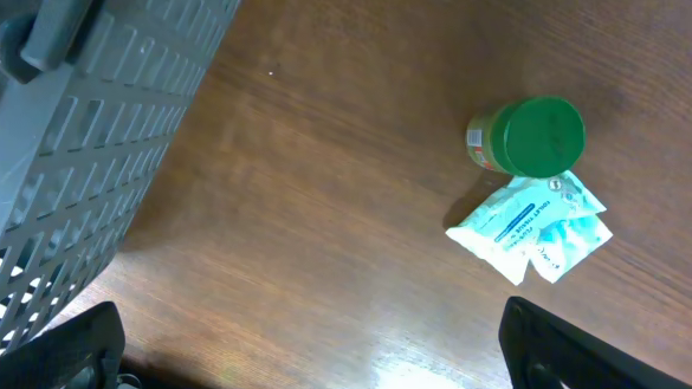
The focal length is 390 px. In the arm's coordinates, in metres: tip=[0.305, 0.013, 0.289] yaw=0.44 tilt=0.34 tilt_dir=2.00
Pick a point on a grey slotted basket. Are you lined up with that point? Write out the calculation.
Grey slotted basket: pixel (85, 123)
Where the gripper would land: (313, 185)
Error right in the image ≈ -0.108 m
Error up in the image ≈ 0.052 m
Image right, in the arm's axes = (cos(yaw), sin(yaw)) = (cos(0.44), sin(0.44)) = (0.905, 0.426)
Image up, in the arm's axes = (-sin(yaw), cos(yaw)) = (-0.426, 0.905)
Move = error right · image right + error up · image up = -0.108 · (0.905, 0.426) + 0.052 · (-0.426, 0.905) = (-0.120, 0.001) m
Target = tip + move = (0.305, 0.013) + (-0.120, 0.001) = (0.185, 0.014) m
Distance to move = √((-0.120)² + 0.001²) = 0.120 m
Lined up (within 0.02 m)? 0.120 ≥ 0.02, so no
